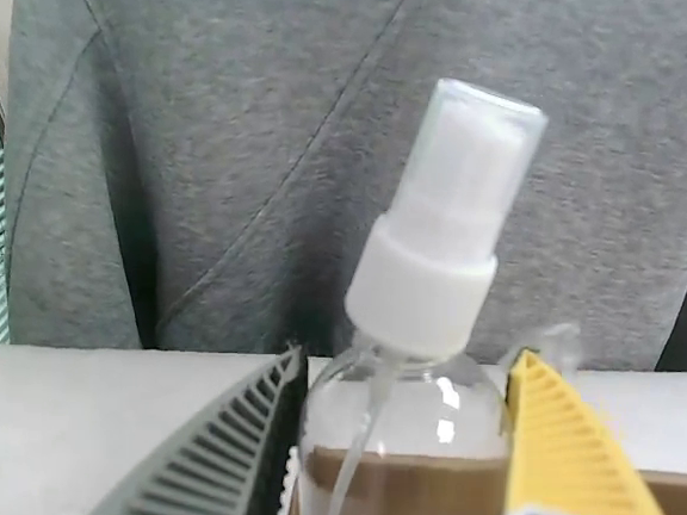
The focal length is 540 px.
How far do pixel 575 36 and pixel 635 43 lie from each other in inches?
0.94

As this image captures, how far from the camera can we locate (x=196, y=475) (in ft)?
0.283

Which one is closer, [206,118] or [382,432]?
[382,432]

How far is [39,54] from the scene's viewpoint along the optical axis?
0.818 feet

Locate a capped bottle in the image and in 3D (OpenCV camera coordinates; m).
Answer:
[410, 411], at (0.013, 0.029, 0.100)

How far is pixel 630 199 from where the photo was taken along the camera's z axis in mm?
237

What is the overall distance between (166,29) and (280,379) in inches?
7.67

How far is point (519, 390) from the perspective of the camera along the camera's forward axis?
11.0cm

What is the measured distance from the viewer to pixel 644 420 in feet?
0.694

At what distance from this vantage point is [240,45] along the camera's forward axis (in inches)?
9.53

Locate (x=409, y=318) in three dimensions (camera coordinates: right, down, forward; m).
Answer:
(0.012, 0.011, 0.100)

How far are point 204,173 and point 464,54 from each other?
135 millimetres

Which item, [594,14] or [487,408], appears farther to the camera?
[594,14]

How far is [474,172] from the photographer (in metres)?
0.089

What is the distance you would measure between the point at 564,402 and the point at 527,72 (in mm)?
157

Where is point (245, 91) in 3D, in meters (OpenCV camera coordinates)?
(-0.046, -0.077, 0.250)

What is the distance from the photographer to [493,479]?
98 millimetres

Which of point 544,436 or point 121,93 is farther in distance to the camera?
point 121,93
